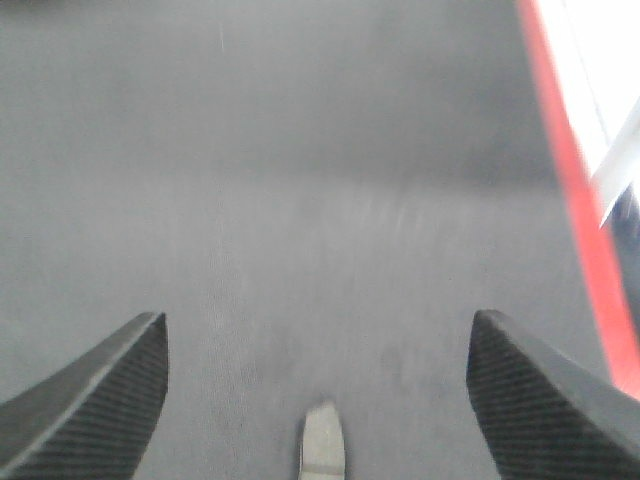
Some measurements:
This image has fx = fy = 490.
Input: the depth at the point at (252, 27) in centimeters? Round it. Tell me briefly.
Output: 78cm.
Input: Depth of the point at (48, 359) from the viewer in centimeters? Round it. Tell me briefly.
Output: Its depth is about 44cm.
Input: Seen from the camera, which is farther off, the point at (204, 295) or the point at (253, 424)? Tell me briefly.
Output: The point at (204, 295) is the farther one.
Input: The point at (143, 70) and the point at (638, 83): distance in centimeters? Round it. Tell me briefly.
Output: Roughly 62cm in a straight line.
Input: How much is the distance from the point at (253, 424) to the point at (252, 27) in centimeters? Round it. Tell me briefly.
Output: Looks like 60cm.
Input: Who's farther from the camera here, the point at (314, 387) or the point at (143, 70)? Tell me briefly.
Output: My answer is the point at (143, 70).
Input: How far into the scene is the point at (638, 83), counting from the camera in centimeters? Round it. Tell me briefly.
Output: The camera is 53cm from the point at (638, 83).
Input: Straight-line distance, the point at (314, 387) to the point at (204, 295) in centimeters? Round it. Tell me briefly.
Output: The distance is about 14cm.
